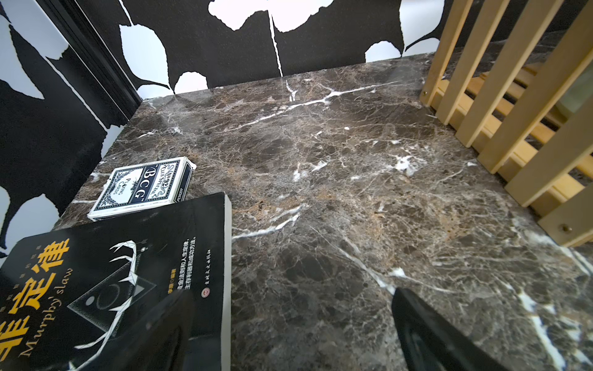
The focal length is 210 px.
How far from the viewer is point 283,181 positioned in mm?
232

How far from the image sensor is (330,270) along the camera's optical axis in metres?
0.17

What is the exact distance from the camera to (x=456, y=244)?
16.7 cm

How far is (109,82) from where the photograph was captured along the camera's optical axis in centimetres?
37.5

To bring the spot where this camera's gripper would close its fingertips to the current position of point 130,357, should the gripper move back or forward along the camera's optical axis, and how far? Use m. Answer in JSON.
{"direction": "back", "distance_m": 0.036}

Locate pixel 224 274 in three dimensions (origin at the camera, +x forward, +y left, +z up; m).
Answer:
(0.160, 0.052, -0.068)

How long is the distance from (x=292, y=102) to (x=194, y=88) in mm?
209

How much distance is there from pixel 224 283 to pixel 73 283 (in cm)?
13.2

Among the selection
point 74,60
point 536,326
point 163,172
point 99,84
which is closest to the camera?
point 536,326

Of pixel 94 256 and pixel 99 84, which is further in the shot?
pixel 99 84

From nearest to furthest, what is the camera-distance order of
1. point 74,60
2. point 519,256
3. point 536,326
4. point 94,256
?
1. point 536,326
2. point 519,256
3. point 94,256
4. point 74,60

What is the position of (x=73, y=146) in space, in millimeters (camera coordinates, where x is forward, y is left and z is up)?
(311, 328, 47)

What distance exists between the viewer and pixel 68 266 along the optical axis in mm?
182

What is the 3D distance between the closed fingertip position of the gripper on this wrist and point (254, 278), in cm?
8.5

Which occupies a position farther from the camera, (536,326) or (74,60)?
(74,60)

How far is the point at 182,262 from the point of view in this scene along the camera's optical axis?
17.1 cm

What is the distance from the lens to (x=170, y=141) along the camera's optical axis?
30.9 cm

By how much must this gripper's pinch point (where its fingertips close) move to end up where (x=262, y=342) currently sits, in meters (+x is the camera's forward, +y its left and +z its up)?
(0.048, 0.020, -0.054)

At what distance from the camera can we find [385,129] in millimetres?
264

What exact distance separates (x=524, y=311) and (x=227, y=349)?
0.20 meters

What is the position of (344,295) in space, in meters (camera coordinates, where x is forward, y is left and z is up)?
(0.154, -0.040, -0.081)

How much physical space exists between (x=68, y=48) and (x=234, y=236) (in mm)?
404

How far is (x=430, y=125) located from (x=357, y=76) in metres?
0.15

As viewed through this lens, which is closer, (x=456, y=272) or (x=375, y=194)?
(x=456, y=272)

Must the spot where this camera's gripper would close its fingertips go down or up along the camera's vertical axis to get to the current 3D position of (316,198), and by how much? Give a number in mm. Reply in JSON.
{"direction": "up", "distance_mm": 32}

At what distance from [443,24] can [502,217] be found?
1.151ft

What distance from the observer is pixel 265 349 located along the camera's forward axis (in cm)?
14.0
